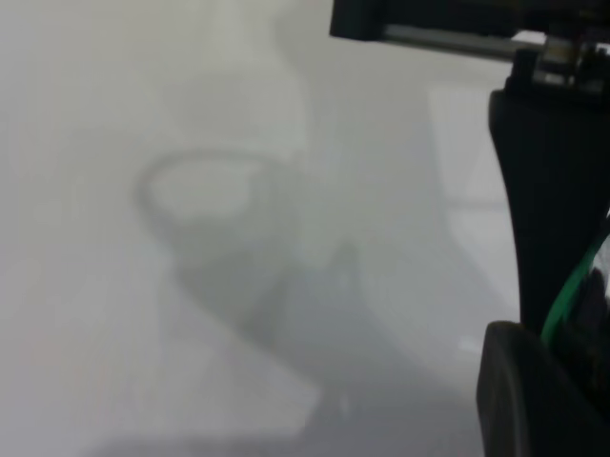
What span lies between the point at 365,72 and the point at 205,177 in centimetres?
10.4

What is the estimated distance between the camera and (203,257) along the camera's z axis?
248 mm

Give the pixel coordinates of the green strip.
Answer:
(571, 296)

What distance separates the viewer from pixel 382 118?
295mm

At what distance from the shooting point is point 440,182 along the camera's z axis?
28.4 cm

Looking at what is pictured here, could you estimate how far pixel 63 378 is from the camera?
0.220 metres

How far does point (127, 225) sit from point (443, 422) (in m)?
0.155

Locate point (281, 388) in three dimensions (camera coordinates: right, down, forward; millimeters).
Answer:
(-12, 61, 231)

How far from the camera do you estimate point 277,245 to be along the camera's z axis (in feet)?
0.841

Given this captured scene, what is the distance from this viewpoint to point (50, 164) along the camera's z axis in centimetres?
25.6

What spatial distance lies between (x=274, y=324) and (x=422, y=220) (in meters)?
0.086

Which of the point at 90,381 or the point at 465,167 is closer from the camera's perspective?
the point at 90,381

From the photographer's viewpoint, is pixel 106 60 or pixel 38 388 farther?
pixel 106 60

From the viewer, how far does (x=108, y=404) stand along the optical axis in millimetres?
219

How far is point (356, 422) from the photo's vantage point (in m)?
0.231

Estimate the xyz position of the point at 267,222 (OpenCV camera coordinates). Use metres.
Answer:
(-0.020, -0.006, 0.260)

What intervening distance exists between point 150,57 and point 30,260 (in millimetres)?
115
